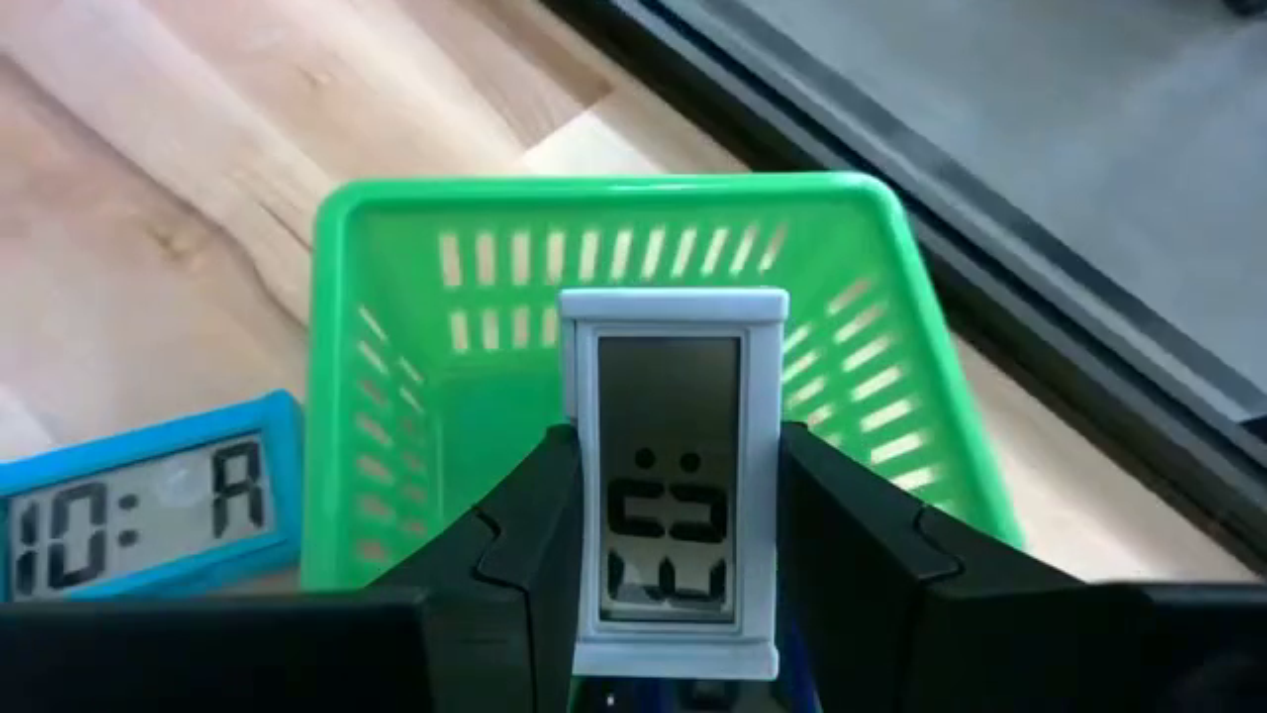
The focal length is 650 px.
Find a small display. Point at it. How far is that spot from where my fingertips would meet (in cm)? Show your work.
Where the fingertips would meet: pixel (692, 460), depth ≈ 10.9 cm
Small display: pixel (666, 375), depth ≈ 10.3 cm
Ahead = object depth - fingertip depth = 10.3 - 10.9 = -0.6 cm
Right of the fingertips ≈ -0.5 cm
Down from the fingertips ≈ -1.5 cm
Straight-line distance = √(ahead² + right² + down²) = √((-0.6)² + (-0.5)² + (-1.5)²) = 1.7 cm
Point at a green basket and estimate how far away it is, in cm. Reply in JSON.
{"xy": [450, 256], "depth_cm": 13.0}
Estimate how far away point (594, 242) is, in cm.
13.2
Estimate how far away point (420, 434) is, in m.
0.143
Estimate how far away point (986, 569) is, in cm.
6.1
